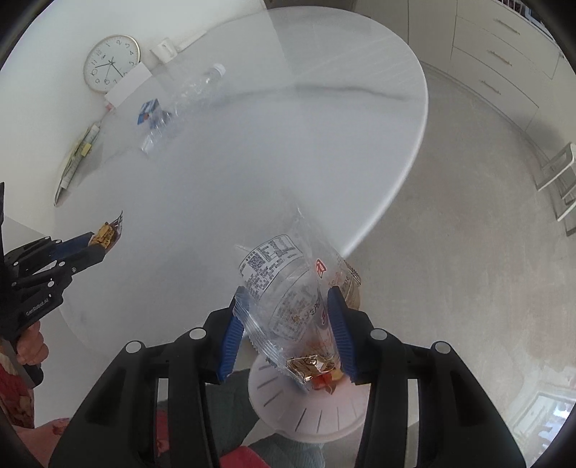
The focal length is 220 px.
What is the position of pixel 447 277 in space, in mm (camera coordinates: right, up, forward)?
(689, -175, 762)

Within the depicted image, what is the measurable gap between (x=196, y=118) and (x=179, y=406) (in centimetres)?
39.8

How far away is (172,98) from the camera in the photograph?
388mm

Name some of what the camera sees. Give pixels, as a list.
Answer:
- clear printed snack bag (284, 288)
- white slotted bin (309, 410)

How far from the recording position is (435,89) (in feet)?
3.485

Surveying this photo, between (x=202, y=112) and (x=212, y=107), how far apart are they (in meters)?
0.020

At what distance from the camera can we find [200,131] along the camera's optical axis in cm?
30.4

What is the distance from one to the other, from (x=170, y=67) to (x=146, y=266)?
692 mm

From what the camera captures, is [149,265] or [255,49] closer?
[149,265]

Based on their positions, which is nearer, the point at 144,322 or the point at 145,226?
the point at 144,322

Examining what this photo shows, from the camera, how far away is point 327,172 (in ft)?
0.727

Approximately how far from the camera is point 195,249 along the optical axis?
23.5 cm

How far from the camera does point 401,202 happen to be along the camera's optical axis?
0.907 metres

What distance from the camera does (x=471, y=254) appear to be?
752 millimetres

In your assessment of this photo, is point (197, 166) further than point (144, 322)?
Yes

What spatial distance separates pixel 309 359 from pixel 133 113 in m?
0.711

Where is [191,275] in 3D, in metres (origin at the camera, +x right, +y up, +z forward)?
(-0.105, -0.043, 0.226)

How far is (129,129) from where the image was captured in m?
0.415
